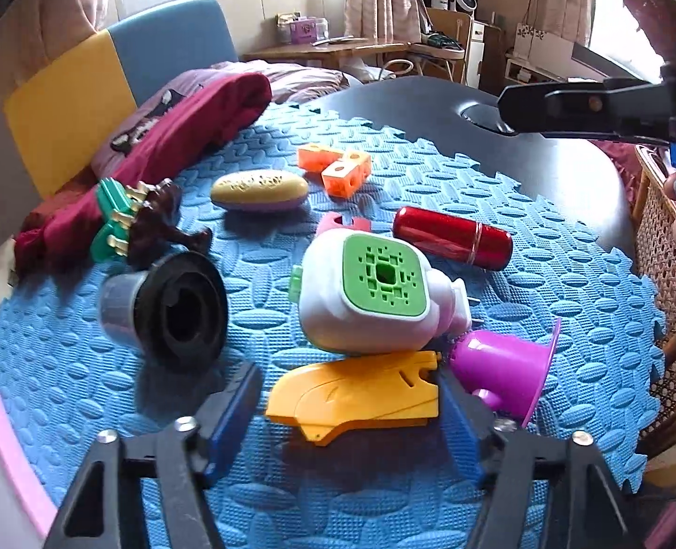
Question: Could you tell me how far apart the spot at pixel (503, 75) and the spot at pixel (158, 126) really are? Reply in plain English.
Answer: Estimated: 2683 mm.

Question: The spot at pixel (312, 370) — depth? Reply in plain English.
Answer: Somewhere near 107 mm.

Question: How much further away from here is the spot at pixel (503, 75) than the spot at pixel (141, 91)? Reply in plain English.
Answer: 1184 mm behind.

